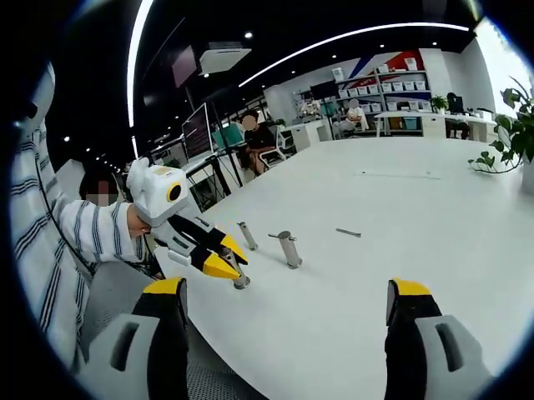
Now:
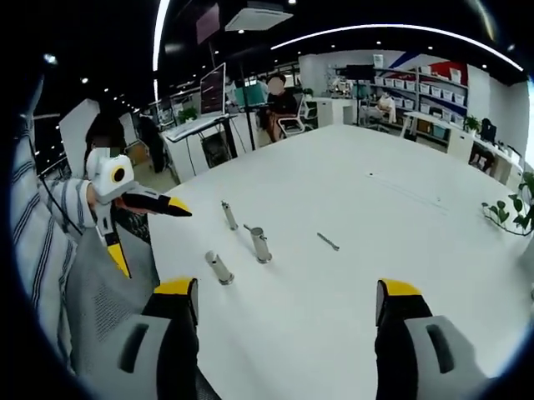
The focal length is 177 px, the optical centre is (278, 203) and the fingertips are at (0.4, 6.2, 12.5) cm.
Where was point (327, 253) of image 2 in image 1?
[352, 243]
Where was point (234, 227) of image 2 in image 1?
[254, 247]
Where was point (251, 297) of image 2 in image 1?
[295, 300]
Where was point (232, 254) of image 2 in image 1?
[263, 268]
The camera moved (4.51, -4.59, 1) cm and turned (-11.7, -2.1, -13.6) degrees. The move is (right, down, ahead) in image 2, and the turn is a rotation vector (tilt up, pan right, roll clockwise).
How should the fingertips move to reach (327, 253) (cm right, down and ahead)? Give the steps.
Same point in image 1: (352, 243)
Lens distortion: small
With the camera's turn undone = (352, 243) rotated by (11.7, 2.1, 13.6) degrees = (350, 223)
Parallax in y = 223 - 253 = -30 px
Pixels from centre = 223 - 203 = 20 px
Depth = (focal length · move down - pixels from centre · move ahead) / parallax = (177 · (-4.59) - 20 · 1) / (-30) = (-812.43 - 20) / (-30) = -832.43 / (-30) = 27.7 cm
Right of the camera ≈ 8.2 cm
Down from the camera ≈ 8.3 cm
Offset = (right, down, depth) - fingertips = (8.2, 8.3, 27.7) - (0.4, 6.2, 12.5) = (7.8, 2.1, 15.2) cm
Is that point where the fingertips would close? no
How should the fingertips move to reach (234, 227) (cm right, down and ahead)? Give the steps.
Same point in image 1: (254, 247)
Lens distortion: small
With the camera's turn undone = (254, 247) rotated by (11.7, 2.1, 13.6) degrees = (256, 204)
Parallax in y = 204 - 227 = -23 px
Pixels from centre = 204 - 203 = 1 px
Depth = (focal length · move down - pixels from centre · move ahead) / parallax = (177 · (-4.59) - 1 · 1) / (-23) = (-812.43 - 1) / (-23) = -813.43 / (-23) = 35.4 cm
Right of the camera ≈ -9.2 cm
Down from the camera ≈ 4.8 cm
Offset = (right, down, depth) - fingertips = (-9.2, 4.8, 35.4) - (0.4, 6.2, 12.5) = (-9.6, -1.4, 22.9) cm
Is that point where the fingertips would close? no
